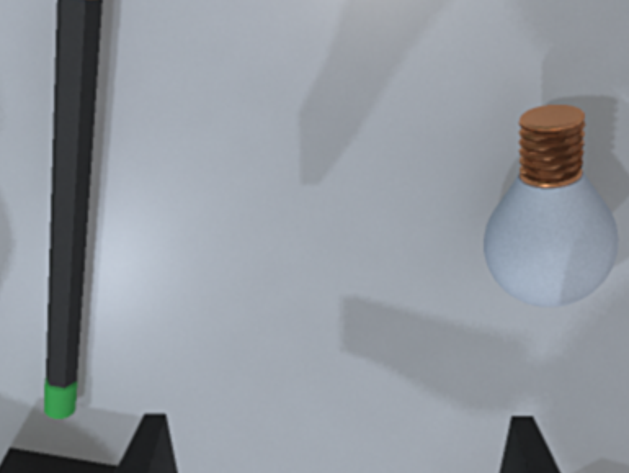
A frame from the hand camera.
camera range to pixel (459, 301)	18.3cm.
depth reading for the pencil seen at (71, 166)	15.7cm.
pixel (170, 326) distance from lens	19.1cm.
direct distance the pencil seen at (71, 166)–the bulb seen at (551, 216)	11.1cm.
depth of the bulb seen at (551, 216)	14.1cm.
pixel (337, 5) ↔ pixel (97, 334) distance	11.5cm.
